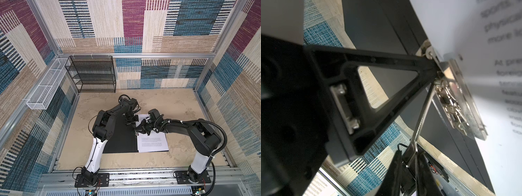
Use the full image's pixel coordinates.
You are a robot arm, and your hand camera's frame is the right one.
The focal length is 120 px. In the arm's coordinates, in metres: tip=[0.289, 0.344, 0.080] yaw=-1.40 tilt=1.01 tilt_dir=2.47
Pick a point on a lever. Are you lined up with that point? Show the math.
Lever: at (422, 117)
Spot straight below the gripper: (452, 111)
Error right in the picture ~ -0.013 m
Error up in the picture ~ 0.010 m (measured parallel to the ground, though from here the point appears below the landing spot)
Picture right, in the arm's axes = (cos(yaw), sin(yaw)) = (cos(-1.40), sin(-1.40)) = (0.170, -0.985)
Picture up, in the arm's axes = (-sin(yaw), cos(yaw)) = (0.985, 0.170)
Move = error right * picture right + error up * picture up = -0.013 * (0.170, -0.985) + 0.010 * (0.985, 0.170) = (0.008, 0.015) m
Goal = tip + move = (0.289, 0.344) + (0.008, 0.015) = (0.297, 0.359) m
Length of the move = sqrt(0.008**2 + 0.015**2) = 0.017 m
Lined up (within 0.02 m)? 0.017 < 0.02, so yes
